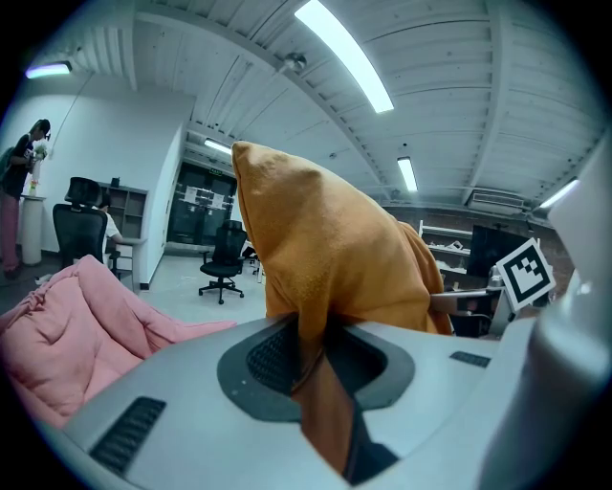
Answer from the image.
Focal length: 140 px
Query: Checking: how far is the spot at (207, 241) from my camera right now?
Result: approximately 385.5 cm
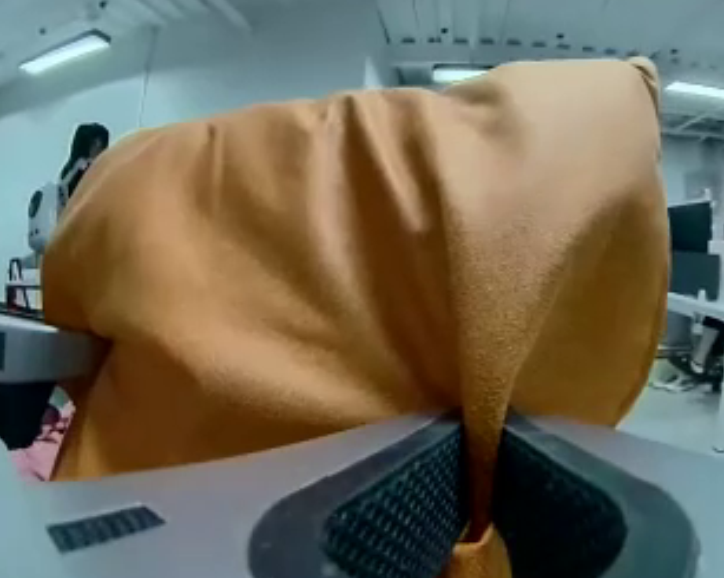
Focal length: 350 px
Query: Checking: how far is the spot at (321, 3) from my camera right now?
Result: approximately 224.1 cm
